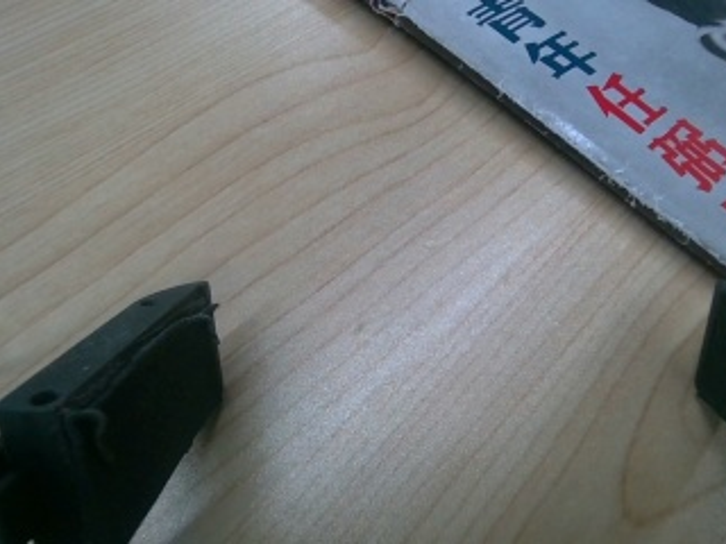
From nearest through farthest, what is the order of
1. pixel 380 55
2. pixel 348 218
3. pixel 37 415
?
pixel 37 415
pixel 348 218
pixel 380 55

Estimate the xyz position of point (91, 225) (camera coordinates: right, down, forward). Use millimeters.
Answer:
(-62, -11, 118)

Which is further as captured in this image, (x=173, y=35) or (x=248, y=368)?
(x=173, y=35)

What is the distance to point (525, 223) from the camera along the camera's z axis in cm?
10.9

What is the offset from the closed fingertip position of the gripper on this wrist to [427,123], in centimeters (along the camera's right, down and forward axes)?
(-0.3, -4.5, 1.2)

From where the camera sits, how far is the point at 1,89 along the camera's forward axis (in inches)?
5.53

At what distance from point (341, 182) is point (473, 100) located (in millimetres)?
42

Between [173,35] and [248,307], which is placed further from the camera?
[173,35]

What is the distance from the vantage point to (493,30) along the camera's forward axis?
12.6 cm

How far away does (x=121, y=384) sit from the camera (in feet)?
0.208

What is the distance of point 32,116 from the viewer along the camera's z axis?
0.443ft

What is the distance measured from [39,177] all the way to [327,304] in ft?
0.261

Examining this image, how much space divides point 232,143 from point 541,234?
7.8 centimetres

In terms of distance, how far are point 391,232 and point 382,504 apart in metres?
0.056

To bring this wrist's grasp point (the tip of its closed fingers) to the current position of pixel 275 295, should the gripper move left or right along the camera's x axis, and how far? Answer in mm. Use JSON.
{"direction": "left", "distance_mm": 38}

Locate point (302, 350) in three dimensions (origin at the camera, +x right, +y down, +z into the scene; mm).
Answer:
(-12, 16, 101)

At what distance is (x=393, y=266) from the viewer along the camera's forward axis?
0.352ft

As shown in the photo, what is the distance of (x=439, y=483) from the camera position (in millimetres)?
88

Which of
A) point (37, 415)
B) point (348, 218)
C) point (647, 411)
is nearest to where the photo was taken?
point (37, 415)

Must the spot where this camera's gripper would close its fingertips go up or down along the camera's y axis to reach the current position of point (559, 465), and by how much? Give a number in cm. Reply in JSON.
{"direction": "down", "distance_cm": 2.8}

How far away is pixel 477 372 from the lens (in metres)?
0.096

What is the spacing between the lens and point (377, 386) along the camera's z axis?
9.6cm

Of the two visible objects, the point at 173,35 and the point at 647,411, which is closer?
the point at 647,411

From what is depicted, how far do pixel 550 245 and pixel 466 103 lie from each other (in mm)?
45

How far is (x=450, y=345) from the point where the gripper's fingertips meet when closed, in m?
0.016

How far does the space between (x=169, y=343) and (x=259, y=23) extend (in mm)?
110

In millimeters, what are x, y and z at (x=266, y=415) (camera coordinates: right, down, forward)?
(-18, 27, 96)
